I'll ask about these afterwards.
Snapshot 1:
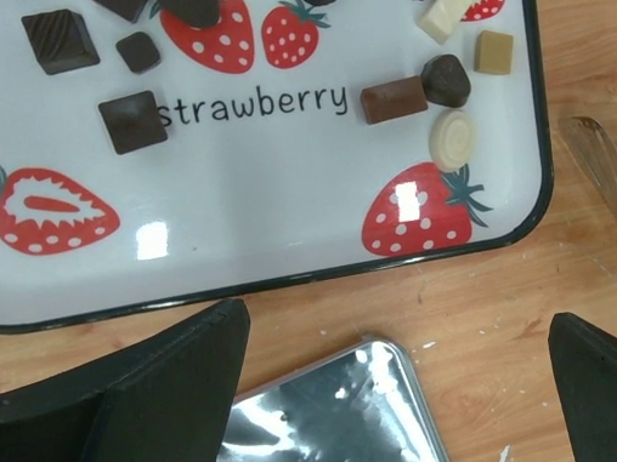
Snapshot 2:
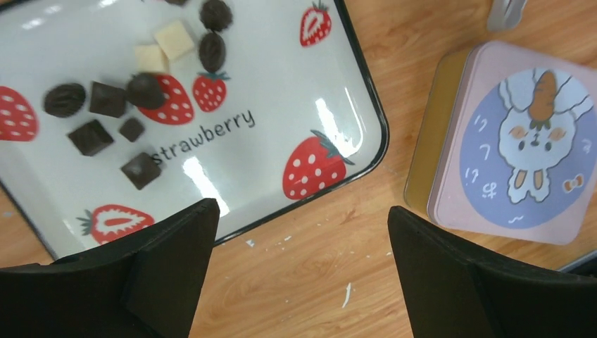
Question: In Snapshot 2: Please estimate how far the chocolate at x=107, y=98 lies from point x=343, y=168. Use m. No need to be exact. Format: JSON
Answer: {"value_m": 0.23}

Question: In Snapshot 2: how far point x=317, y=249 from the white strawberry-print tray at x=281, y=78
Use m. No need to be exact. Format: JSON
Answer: {"value_m": 0.19}

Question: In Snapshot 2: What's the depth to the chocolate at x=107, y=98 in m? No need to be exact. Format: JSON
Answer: {"value_m": 0.27}

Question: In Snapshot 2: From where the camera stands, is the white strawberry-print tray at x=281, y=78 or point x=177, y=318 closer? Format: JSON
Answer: {"value": "point x=177, y=318"}

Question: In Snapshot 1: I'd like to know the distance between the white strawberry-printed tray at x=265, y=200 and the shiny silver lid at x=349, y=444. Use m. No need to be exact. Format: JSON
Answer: {"value_m": 0.16}

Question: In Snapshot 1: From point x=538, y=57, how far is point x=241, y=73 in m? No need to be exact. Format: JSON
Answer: {"value_m": 0.18}

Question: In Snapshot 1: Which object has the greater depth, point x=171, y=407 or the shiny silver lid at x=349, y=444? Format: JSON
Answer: {"value": "shiny silver lid at x=349, y=444"}

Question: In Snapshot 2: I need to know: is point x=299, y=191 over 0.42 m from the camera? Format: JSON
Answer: {"value": false}

